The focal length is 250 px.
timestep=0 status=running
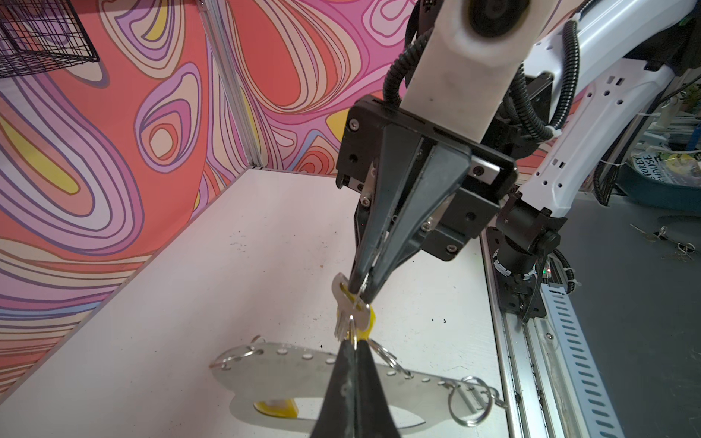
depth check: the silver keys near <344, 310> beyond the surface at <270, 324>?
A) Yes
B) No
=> B) No
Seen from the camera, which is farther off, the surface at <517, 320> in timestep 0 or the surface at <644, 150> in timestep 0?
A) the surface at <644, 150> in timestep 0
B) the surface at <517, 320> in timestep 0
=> A) the surface at <644, 150> in timestep 0
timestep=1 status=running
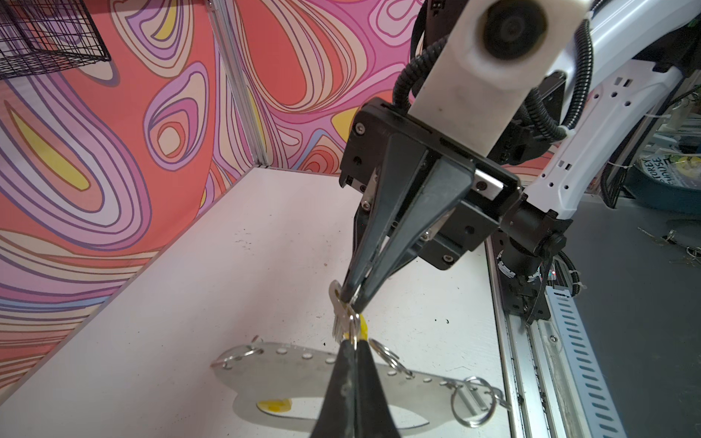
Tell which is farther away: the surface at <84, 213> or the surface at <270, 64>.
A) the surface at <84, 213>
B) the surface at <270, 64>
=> B) the surface at <270, 64>
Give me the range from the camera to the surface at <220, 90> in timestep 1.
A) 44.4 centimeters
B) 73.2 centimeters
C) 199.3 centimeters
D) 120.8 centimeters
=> B) 73.2 centimeters
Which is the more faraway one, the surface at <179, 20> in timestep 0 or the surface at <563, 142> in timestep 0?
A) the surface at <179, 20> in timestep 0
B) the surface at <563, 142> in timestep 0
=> A) the surface at <179, 20> in timestep 0
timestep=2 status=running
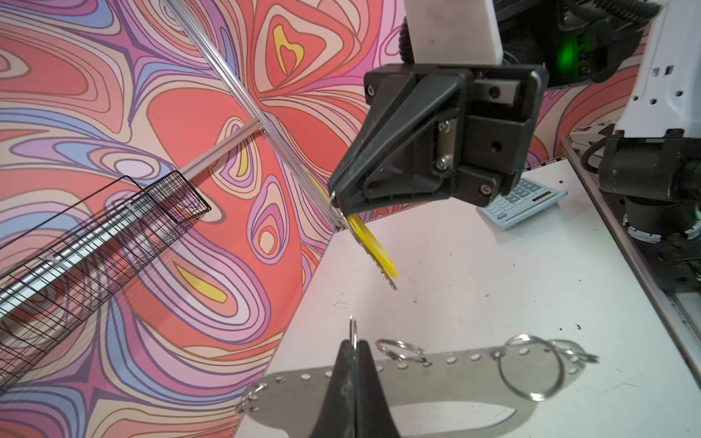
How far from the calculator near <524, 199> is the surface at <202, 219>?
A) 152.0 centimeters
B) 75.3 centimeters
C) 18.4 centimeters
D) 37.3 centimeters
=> B) 75.3 centimeters
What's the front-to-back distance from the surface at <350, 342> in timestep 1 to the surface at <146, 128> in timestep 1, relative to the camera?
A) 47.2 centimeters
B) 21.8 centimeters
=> A) 47.2 centimeters
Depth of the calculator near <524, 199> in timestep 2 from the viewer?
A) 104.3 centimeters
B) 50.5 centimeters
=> B) 50.5 centimeters
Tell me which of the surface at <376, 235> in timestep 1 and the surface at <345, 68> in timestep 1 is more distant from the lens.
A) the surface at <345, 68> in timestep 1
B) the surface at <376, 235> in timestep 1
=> A) the surface at <345, 68> in timestep 1
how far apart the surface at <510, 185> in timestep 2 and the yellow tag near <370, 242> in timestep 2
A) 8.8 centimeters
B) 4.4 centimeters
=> A) 8.8 centimeters
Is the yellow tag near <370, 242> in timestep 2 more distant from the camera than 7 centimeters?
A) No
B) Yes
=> B) Yes
